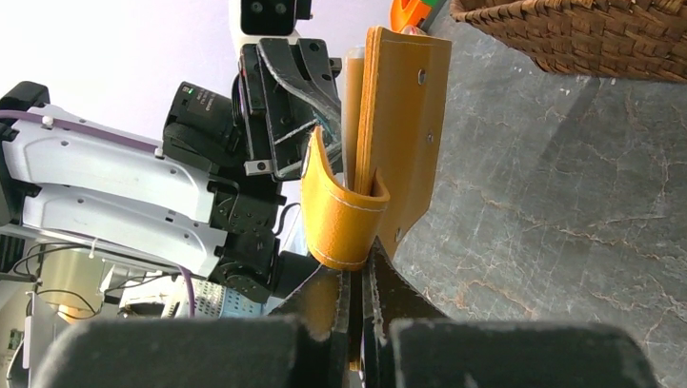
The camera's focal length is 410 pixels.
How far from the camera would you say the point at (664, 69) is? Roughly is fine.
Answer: 17 cm
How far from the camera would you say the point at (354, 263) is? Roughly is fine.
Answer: 11 cm
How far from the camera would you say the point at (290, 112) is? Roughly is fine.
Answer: 29 cm
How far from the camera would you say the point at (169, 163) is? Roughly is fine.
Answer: 39 cm
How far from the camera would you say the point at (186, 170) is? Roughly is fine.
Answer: 39 cm
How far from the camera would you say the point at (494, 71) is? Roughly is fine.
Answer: 33 cm
